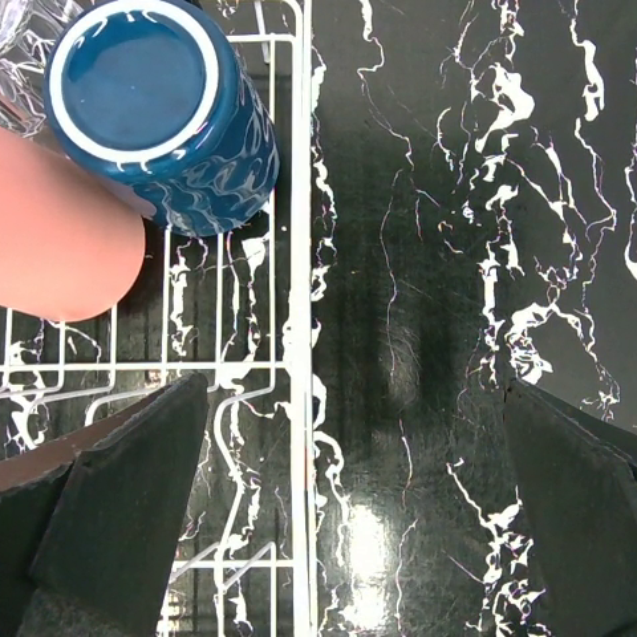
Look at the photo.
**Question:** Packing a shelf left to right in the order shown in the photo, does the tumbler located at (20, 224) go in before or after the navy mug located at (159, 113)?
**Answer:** before

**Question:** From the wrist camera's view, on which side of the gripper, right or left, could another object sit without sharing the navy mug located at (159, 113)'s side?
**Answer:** right

